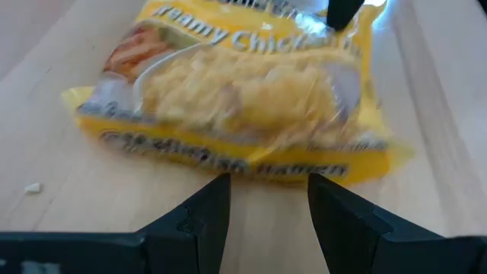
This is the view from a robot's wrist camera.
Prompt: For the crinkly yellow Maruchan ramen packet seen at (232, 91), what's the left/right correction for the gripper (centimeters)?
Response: left 1.5 centimeters

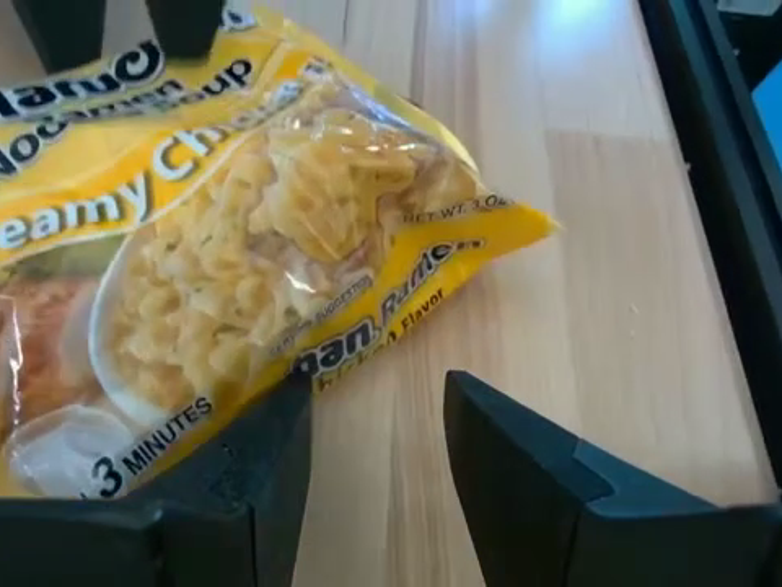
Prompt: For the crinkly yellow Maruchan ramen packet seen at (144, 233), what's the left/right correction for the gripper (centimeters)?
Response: left 4.7 centimeters

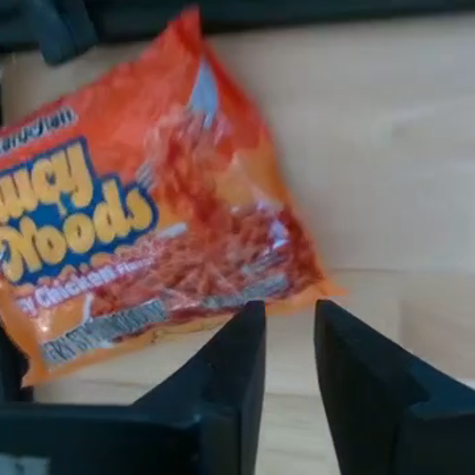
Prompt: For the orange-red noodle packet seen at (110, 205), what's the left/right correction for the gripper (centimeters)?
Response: left 6.1 centimeters

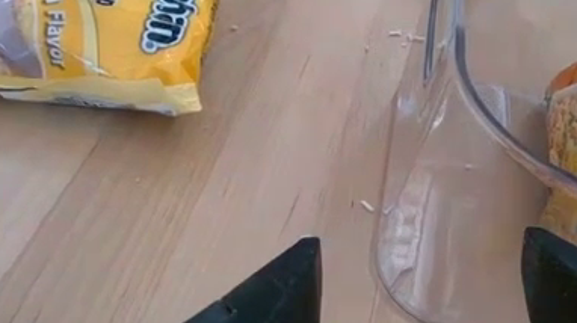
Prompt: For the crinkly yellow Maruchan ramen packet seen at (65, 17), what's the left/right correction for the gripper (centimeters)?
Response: left 12.1 centimeters

